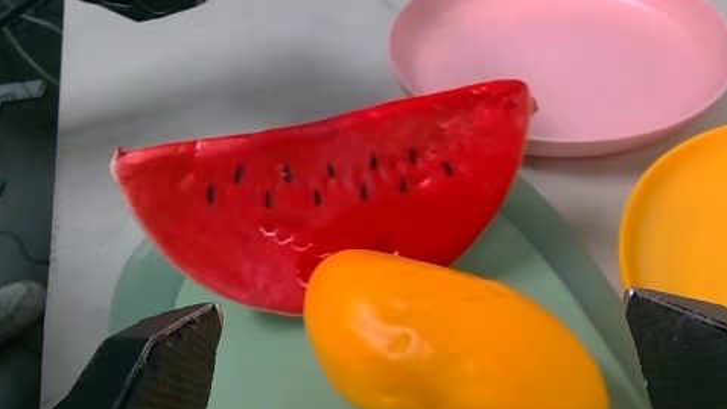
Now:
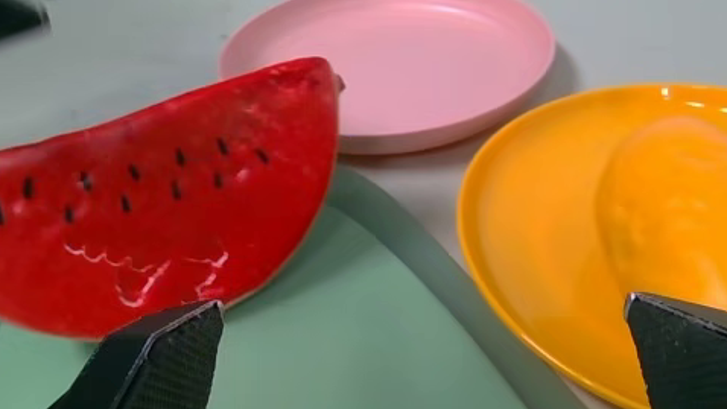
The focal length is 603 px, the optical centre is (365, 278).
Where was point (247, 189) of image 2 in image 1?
[428, 196]
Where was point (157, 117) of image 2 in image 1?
[358, 120]
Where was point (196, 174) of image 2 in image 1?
[384, 176]
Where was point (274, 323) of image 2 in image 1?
hidden
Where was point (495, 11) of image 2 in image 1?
[677, 9]
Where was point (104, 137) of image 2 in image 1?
[309, 134]
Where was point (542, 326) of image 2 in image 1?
hidden
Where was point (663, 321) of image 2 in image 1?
on the gripper
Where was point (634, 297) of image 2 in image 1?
on the gripper
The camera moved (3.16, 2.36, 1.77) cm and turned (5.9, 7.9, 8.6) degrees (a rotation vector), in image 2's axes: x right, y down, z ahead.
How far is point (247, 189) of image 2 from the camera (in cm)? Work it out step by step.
Match in image 1: (428, 196)
Lens distortion: small
With the camera's turn undone = (428, 196) rotated by (-5.9, -7.9, -8.6) degrees = (336, 256)
Parallax in x = 336 - 247 = 89 px
Pixels from centre = 336 - 365 = -29 px
Depth = (focal length * move right - pixels from centre * move ahead) / parallax = (603 * 3.16 - (-29) * 1.77) / 89 = (1905.48 - (-51.33)) / 89 = 1956.81 / 89 = 22.0 cm
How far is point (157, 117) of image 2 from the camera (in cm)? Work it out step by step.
Match in image 1: (358, 120)
Lens distortion: small
With the camera's turn undone = (358, 120) rotated by (-5.9, -7.9, -8.6) degrees = (257, 192)
Parallax in x = 257 - 157 = 100 px
Pixels from centre = 257 - 365 = -108 px
Depth = (focal length * move right - pixels from centre * move ahead) / parallax = (603 * 3.16 - (-108) * 1.77) / 100 = (1905.48 - (-191.16)) / 100 = 2096.64 / 100 = 21.0 cm
